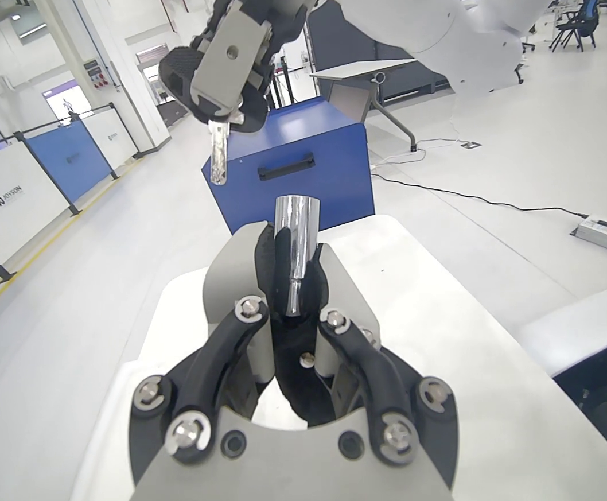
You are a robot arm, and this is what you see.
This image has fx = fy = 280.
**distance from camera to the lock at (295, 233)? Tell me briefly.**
0.123 metres.

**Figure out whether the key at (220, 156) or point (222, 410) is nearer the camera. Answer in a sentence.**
That would be point (222, 410).

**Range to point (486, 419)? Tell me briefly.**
Around 0.299 metres.

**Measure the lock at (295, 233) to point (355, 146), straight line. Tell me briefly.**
About 0.597 metres apart.

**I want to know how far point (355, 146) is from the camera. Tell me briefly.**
Maybe 0.654 metres.

